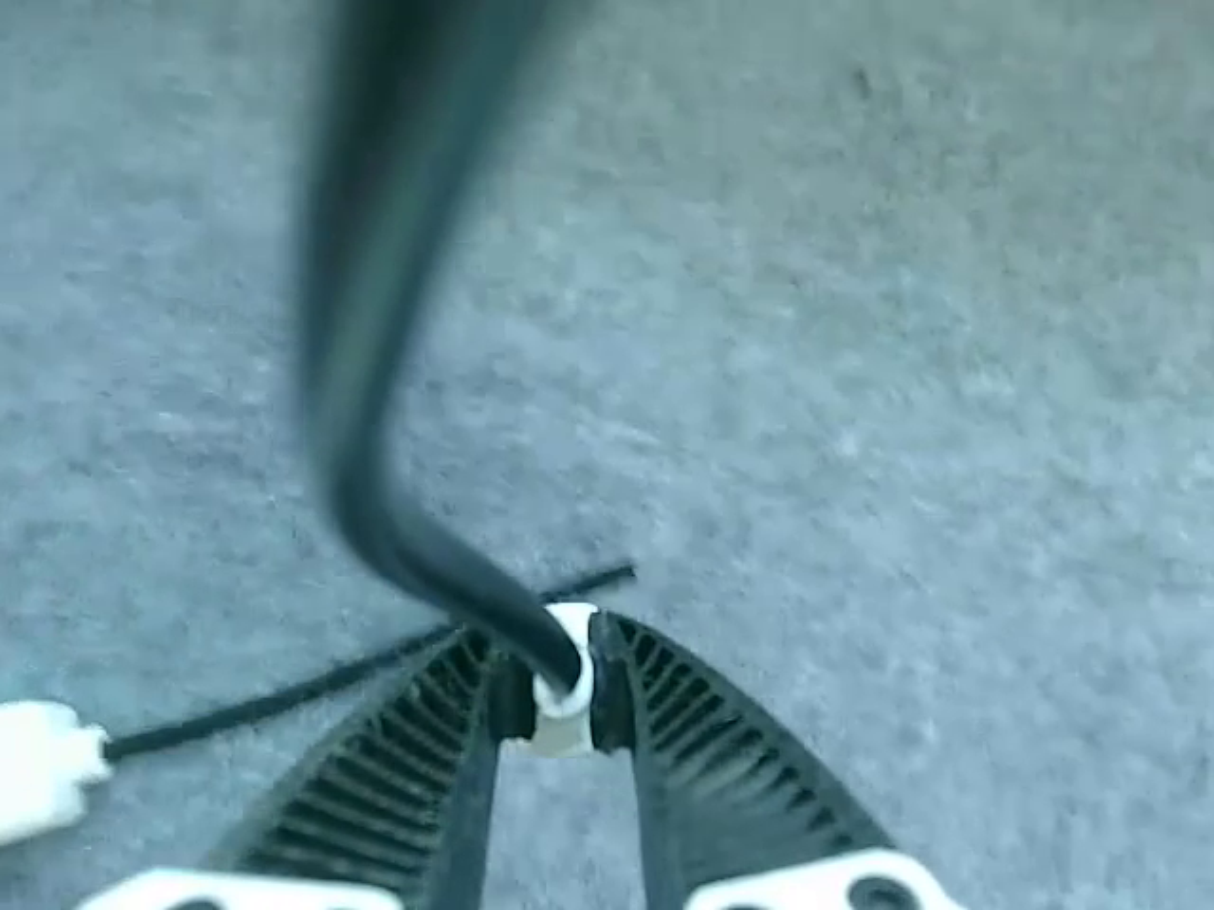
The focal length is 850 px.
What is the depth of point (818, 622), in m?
0.209
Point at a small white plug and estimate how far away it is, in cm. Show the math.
Pixel: (52, 757)
Edges: (55, 704), (55, 827)
Size in pixels = 827 − 704 = 123 px
Real size ≈ 2.7 cm
Depth = focal length × real size / size in pixels = 850 × 2.7 / 123 = 18.7 cm
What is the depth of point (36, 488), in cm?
22.0
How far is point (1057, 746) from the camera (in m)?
0.201
